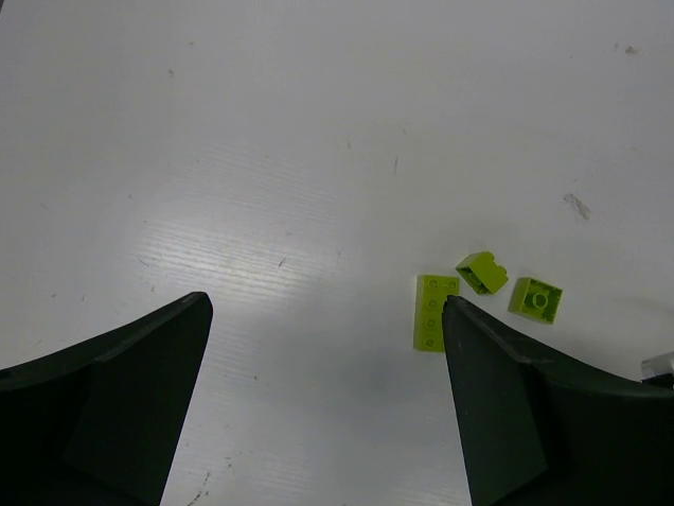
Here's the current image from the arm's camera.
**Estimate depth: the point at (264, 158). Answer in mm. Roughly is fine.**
366

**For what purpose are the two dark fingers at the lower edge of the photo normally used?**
They are normally used to grasp and hold objects.

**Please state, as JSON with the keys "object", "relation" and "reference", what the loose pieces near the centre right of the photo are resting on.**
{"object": "green toy bricks", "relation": "on", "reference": "white surface"}

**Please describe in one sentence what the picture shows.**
The picture shows three green toy bricks on a scuffed white surface, with two dark gripper fingers in the foreground and part of a pale and black object at the right edge.

